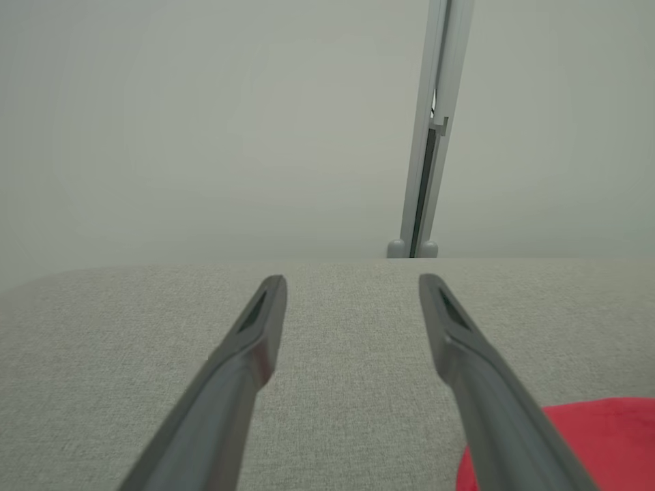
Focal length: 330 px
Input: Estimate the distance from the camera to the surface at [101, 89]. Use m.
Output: 0.615 metres
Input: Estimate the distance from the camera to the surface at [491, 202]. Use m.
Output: 0.703 metres
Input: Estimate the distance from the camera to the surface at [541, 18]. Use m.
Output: 0.548 metres
